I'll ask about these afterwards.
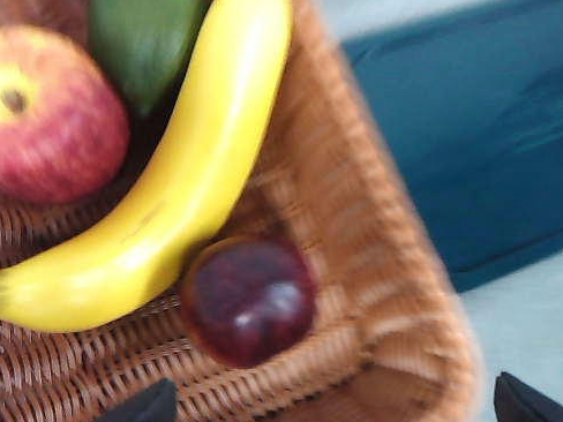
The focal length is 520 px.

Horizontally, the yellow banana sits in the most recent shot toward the left.
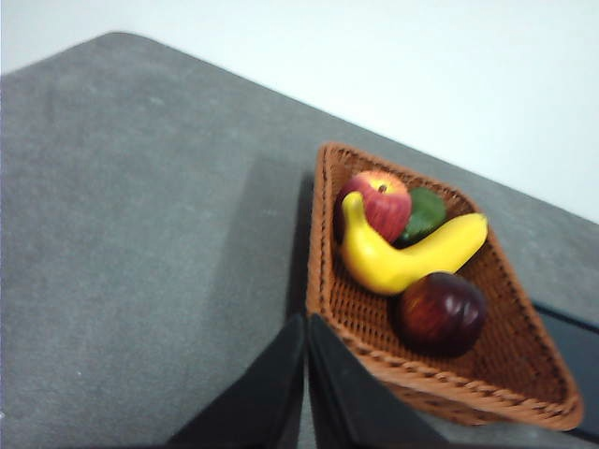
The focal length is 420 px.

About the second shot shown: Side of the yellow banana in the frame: right.
